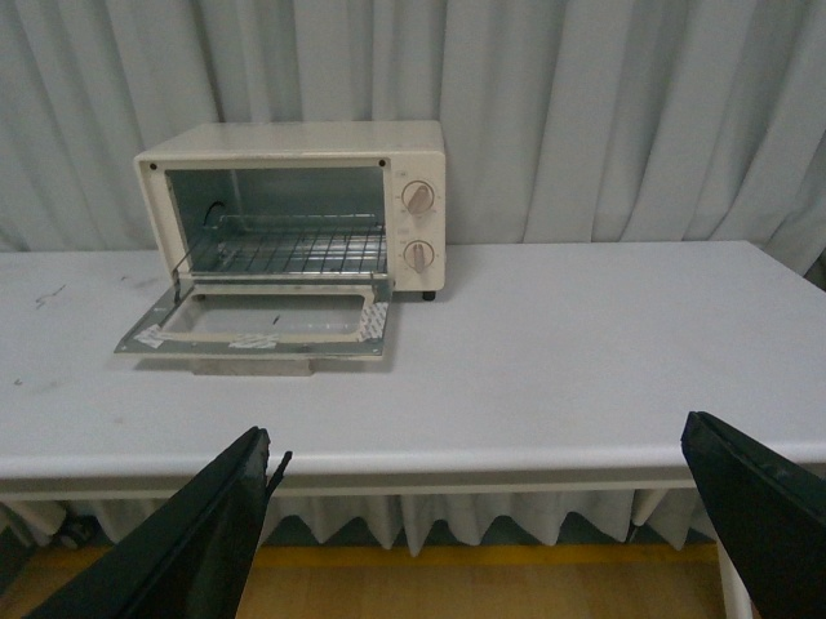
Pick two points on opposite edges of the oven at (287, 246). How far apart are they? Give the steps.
True size ~ 35.4 cm
Edges: (159, 246), (444, 246)
Apparent size = 444 - 159 = 285 px
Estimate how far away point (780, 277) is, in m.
0.770
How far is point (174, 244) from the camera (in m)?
0.635
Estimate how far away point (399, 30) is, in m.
0.681
